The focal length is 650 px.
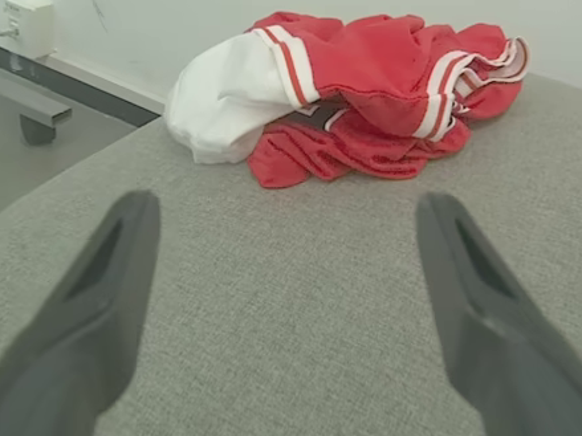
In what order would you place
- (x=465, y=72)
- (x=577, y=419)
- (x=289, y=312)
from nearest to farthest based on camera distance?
(x=577, y=419) → (x=289, y=312) → (x=465, y=72)

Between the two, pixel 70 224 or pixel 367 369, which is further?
pixel 70 224

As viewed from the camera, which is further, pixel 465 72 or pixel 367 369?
pixel 465 72

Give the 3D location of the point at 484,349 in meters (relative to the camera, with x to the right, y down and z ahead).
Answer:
(0.024, 0.016, 0.081)

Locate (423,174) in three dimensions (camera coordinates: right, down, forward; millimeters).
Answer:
(75, -25, 363)

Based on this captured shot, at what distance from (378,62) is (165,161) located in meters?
0.133

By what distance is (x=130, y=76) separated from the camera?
98.5 cm

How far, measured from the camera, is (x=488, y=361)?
81 millimetres

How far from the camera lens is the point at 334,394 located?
0.814 feet

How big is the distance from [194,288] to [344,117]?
126 millimetres

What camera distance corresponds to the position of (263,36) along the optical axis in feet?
1.257

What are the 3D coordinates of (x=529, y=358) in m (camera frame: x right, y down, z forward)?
(0.027, 0.016, 0.075)

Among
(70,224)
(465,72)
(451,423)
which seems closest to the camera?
(451,423)

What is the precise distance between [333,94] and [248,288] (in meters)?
0.103

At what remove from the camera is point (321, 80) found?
1.013 feet

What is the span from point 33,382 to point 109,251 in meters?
0.025

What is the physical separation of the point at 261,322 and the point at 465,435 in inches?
3.57

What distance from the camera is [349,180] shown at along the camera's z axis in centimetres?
35.3

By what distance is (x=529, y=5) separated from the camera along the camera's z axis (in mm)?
688

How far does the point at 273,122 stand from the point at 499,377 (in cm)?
28.1

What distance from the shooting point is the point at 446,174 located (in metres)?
0.365

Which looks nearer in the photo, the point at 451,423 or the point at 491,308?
the point at 491,308

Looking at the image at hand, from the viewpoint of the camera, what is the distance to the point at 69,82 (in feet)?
3.305
